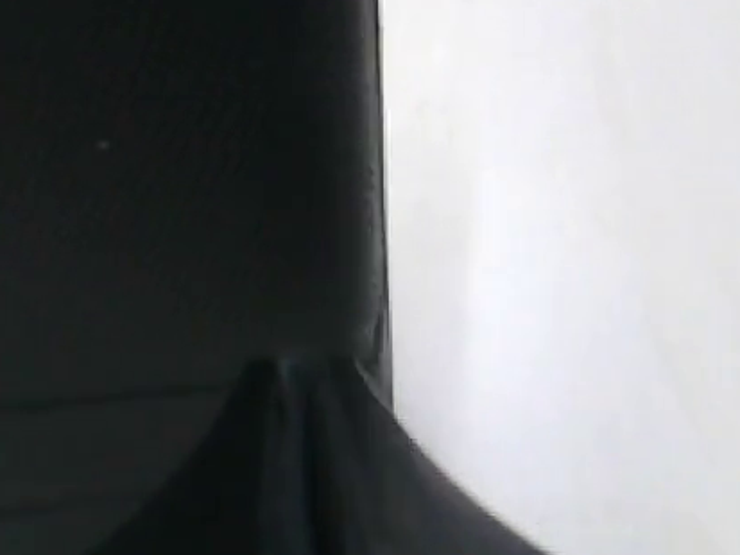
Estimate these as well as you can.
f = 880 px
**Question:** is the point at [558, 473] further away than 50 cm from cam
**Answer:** No

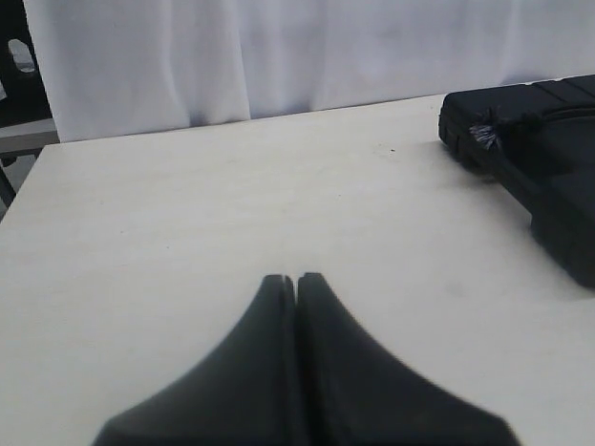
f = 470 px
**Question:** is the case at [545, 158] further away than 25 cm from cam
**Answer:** Yes

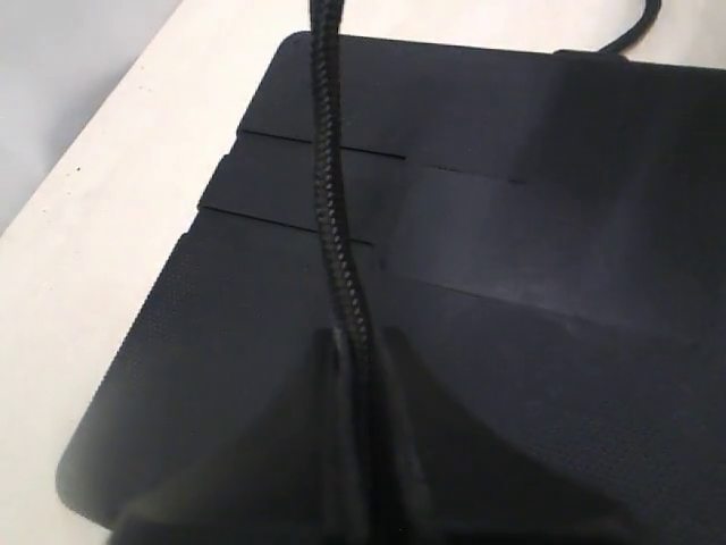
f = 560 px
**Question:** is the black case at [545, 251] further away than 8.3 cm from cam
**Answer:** Yes

